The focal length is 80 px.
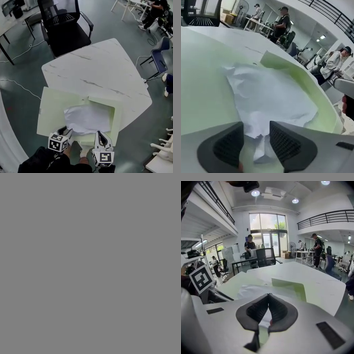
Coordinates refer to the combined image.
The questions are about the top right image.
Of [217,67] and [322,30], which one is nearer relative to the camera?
[217,67]

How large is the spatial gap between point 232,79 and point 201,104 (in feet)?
0.27

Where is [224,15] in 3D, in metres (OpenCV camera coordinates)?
(-2.170, -3.827, 2.896)

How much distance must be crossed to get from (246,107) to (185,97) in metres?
0.11

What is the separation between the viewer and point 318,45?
5.94 metres

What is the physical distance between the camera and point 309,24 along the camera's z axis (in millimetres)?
4347

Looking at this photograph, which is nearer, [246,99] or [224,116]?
[224,116]

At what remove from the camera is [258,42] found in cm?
46.2

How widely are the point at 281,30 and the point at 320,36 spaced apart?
4.84 metres

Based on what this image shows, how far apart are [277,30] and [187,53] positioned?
2802 mm

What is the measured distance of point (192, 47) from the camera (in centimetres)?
14.6

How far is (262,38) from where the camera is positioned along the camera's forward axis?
0.61 meters

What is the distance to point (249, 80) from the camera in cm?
18.5

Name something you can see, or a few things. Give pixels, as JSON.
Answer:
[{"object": "paper", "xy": [267, 92]}]

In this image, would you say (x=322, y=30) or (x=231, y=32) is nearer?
(x=231, y=32)

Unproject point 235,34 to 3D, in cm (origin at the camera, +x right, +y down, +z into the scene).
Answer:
(-16.7, -28.2, 35.3)

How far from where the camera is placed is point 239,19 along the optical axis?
12.193ft

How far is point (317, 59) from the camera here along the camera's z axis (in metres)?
3.42
